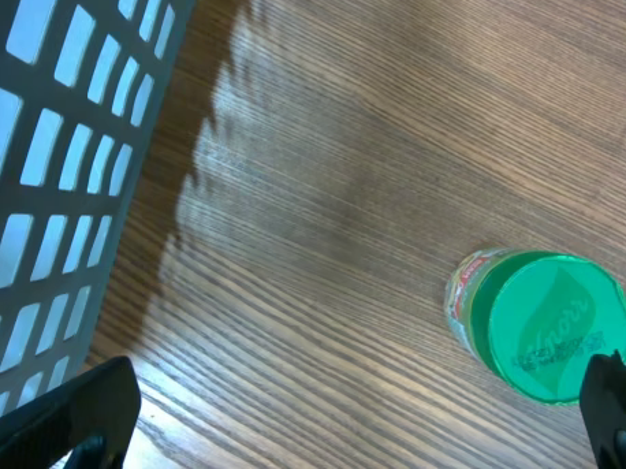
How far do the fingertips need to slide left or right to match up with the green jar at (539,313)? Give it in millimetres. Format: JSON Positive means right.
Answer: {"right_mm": 78}
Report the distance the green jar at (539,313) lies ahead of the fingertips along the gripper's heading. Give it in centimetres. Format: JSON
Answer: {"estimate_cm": 8.5}
